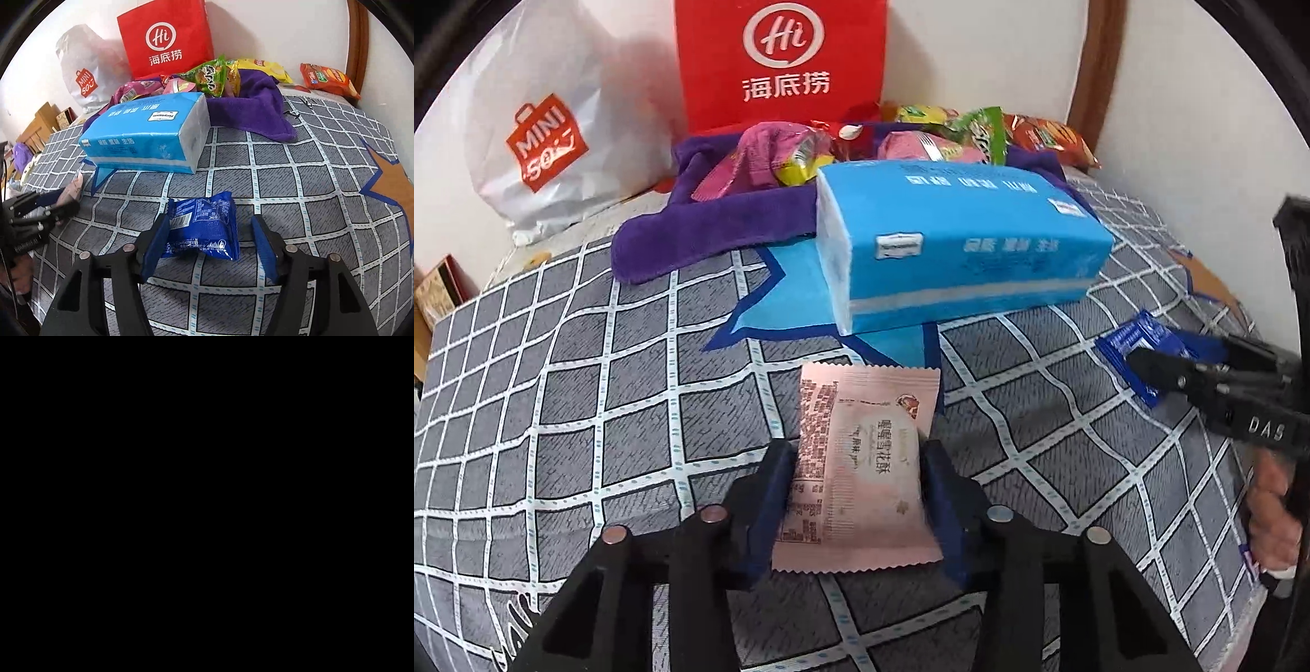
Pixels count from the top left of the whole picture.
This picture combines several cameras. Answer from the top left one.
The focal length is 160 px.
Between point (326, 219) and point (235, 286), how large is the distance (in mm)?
93

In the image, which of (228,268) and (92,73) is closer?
(228,268)

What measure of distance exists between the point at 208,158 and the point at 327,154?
145 millimetres

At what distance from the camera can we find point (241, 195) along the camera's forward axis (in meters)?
0.138

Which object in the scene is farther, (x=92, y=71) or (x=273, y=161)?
(x=92, y=71)

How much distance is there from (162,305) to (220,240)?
66 mm

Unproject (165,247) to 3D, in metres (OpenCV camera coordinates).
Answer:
(-0.032, 0.051, 0.102)

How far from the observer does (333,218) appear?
10.5 centimetres

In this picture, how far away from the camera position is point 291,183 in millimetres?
137

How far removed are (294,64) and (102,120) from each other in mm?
527

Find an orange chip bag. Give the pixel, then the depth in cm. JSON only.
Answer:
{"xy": [329, 77], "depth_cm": 28.8}

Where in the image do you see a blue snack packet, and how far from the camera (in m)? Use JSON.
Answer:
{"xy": [202, 220], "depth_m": 0.104}

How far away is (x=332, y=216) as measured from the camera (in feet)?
0.351

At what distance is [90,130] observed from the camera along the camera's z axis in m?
0.157

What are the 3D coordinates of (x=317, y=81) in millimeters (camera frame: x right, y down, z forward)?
(287, -252, 297)

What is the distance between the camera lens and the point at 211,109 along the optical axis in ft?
0.638

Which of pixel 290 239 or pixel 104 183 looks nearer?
pixel 290 239

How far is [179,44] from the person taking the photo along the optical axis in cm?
28.5

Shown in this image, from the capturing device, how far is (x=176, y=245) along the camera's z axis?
99mm
